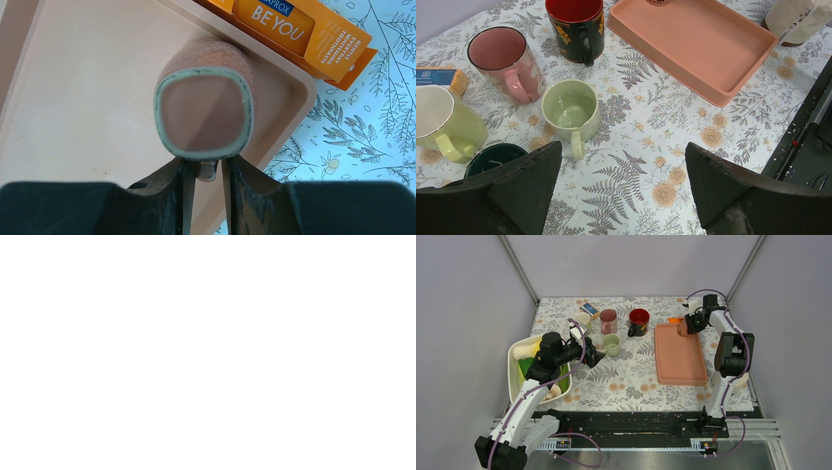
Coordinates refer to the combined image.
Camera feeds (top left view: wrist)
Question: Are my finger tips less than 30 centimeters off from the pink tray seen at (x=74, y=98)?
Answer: yes

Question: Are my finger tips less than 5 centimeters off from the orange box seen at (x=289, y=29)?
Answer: no

